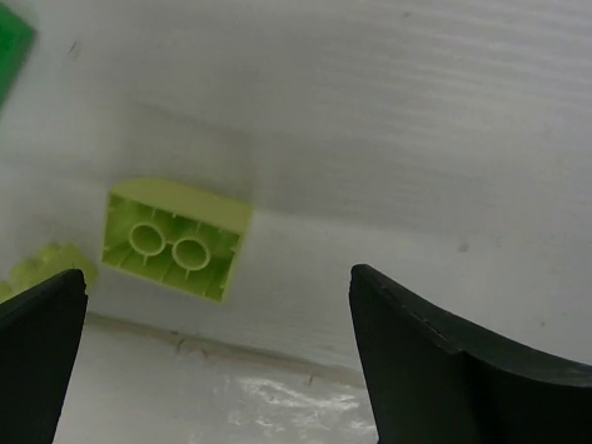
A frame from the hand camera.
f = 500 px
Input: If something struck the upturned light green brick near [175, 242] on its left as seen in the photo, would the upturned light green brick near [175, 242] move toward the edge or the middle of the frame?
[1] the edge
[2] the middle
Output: 2
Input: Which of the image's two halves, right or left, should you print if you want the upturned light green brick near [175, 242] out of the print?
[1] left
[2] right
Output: 2
